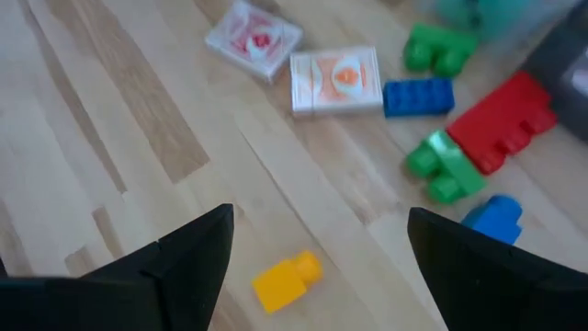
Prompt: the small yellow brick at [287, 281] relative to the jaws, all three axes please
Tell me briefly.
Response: Roughly 1.7 cm left, 12.1 cm down and 10.3 cm forward.

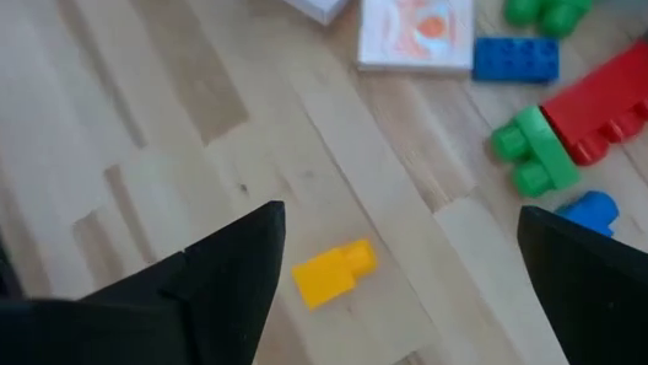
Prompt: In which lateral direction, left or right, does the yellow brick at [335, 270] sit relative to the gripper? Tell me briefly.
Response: Left, as far as I can tell.

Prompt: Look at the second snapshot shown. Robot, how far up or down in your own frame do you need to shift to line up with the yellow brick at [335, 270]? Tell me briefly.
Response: 12.3 cm down relative to the gripper axis.

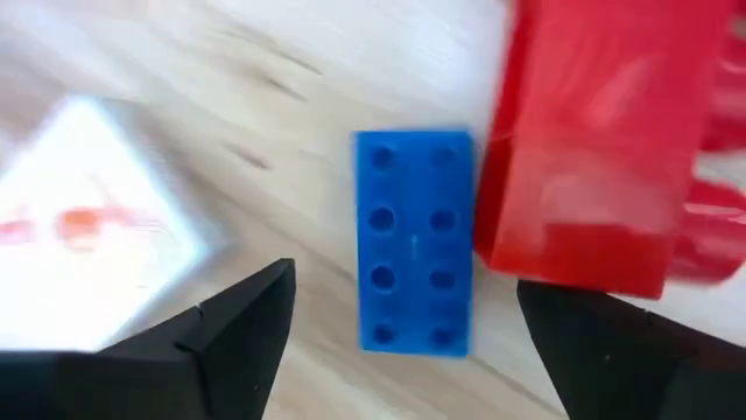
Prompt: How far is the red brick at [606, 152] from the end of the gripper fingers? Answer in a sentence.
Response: I estimate 5.8 cm.

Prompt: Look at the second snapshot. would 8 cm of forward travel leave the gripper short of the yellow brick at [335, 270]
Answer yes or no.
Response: yes

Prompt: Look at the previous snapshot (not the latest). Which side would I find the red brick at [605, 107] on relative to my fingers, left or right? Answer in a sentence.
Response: That's right.

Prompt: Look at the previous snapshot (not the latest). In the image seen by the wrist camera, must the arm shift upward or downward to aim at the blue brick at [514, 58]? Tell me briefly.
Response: Up, in its own frame.

